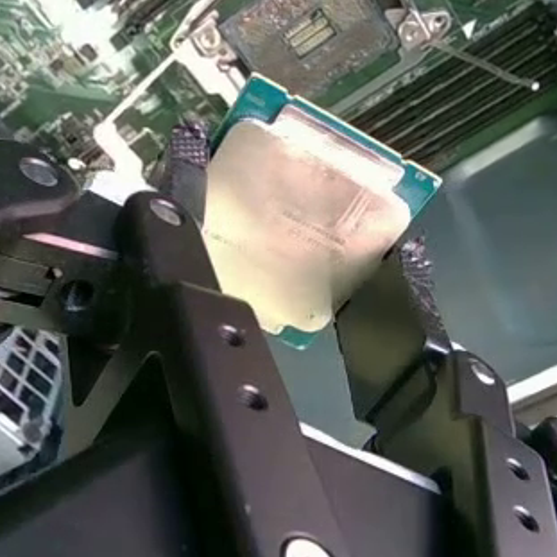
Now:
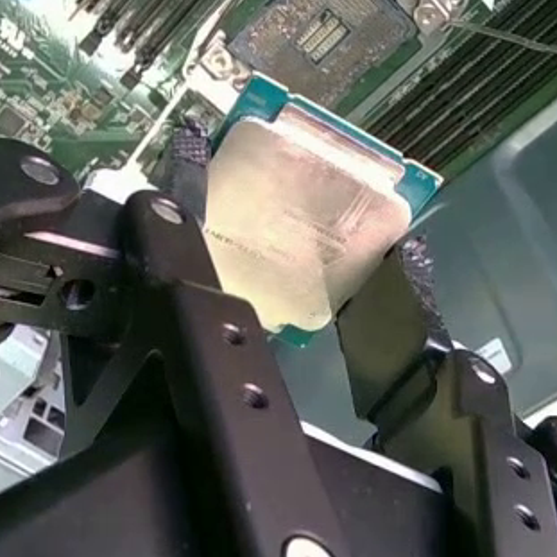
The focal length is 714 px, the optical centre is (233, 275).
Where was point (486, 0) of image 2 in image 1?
[465, 29]
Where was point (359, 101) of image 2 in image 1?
[333, 101]
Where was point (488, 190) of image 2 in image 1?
[440, 207]
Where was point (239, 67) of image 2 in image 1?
[226, 48]
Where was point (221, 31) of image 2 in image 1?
[215, 10]
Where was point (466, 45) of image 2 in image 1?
[441, 66]
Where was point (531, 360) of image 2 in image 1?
hidden
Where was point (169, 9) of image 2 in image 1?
out of view
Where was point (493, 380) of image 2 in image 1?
on the gripper
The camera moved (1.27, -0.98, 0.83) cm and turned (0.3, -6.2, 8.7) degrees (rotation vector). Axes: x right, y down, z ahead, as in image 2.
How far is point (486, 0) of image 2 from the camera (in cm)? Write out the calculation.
In image 1: (465, 29)
Lens distortion: small
Corrected for the turn = (465, 29) rotated by (-0.3, 6.2, -8.7) degrees = (511, -16)
Shift in x = 511 - 486 = 25 px
Pixels from centre = 511 - 233 = 278 px
Depth = (focal length * move right - pixels from centre * move ahead) / shift = (714 * 1.27 - 278 * 0.83) / 25 = (906.78 - 230.74) / 25 = 676.04 / 25 = 27.0 cm
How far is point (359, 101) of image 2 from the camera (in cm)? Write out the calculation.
In image 1: (333, 101)
Lens distortion: small
Corrected for the turn = (333, 101) rotated by (-0.3, 6.2, -8.7) degrees = (385, 82)
Shift in x = 385 - 359 = 26 px
Pixels from centre = 385 - 233 = 152 px
Depth = (focal length * move right - pixels from centre * move ahead) / shift = (714 * 1.27 - 152 * 0.83) / 26 = (906.78 - 126.16) / 26 = 780.62 / 26 = 30.0 cm
